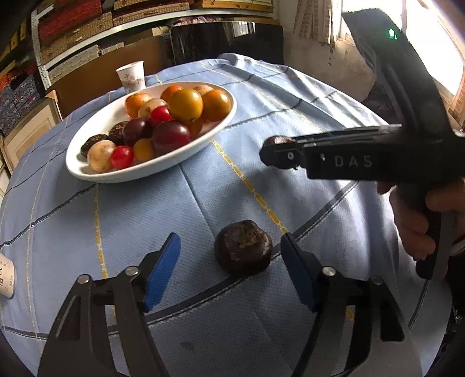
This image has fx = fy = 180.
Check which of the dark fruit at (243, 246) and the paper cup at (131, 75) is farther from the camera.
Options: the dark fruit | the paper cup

the paper cup

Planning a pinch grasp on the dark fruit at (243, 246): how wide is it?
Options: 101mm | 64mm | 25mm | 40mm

40mm

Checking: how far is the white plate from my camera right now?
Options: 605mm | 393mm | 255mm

255mm

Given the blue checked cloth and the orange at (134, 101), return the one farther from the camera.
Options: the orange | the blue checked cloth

the orange

